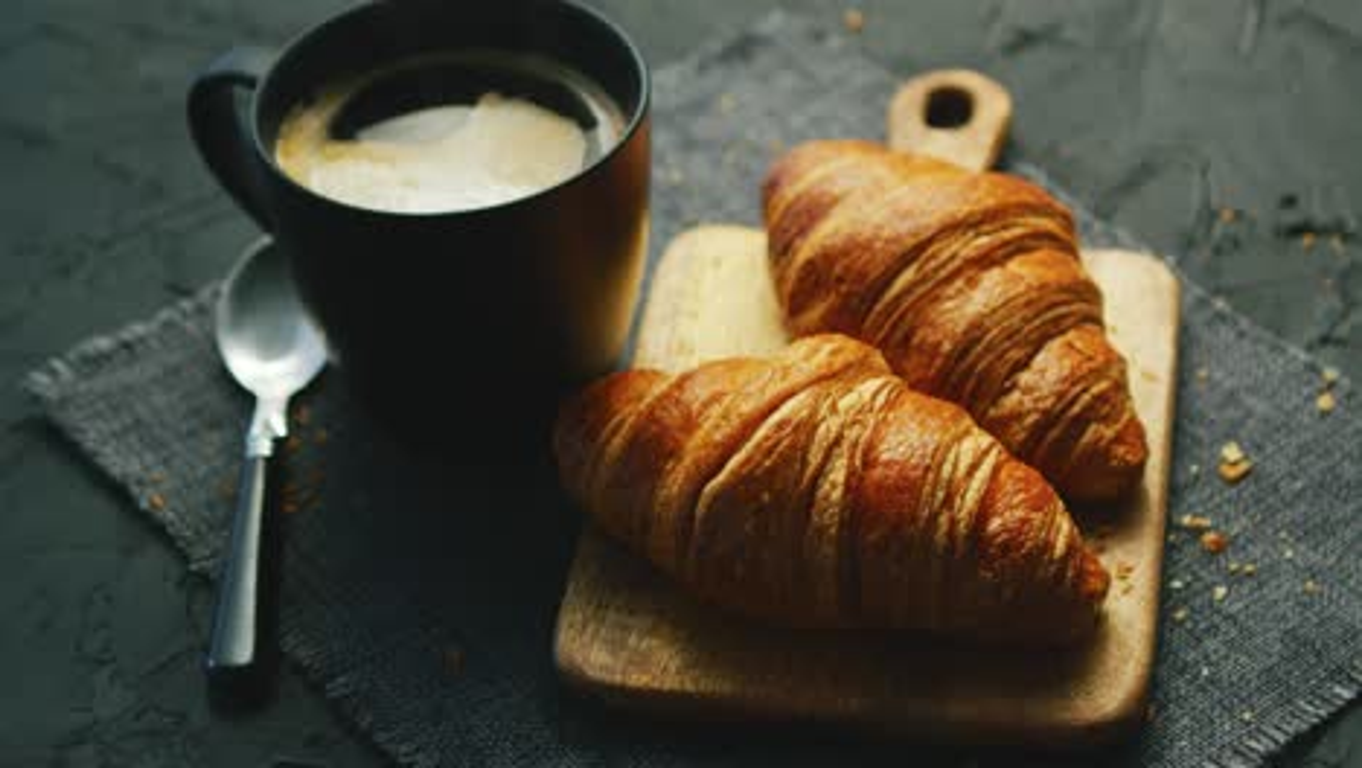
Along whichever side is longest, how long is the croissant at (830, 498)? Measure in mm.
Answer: approx. 131 millimeters
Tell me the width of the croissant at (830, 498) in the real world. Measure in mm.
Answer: approx. 66 millimeters
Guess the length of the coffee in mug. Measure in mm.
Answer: approx. 88 millimeters
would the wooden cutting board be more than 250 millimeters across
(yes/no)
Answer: no
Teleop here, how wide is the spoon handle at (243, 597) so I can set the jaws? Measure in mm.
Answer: approx. 11 millimeters
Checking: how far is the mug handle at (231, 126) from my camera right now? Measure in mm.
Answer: approx. 547 millimeters
